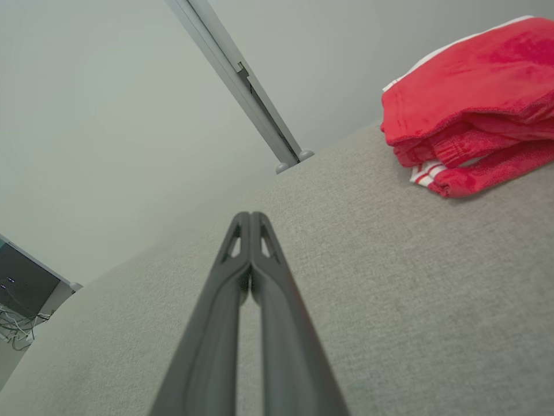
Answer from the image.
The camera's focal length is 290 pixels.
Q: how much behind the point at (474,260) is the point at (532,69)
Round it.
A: 0.03 meters.
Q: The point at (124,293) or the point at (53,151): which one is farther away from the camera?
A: The point at (53,151).
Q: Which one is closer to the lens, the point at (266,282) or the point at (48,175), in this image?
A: The point at (266,282).
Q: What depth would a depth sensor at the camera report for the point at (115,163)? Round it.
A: 0.74 meters.
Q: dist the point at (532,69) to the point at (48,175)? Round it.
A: 1.02 meters.
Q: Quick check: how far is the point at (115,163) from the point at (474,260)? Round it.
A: 0.81 meters.
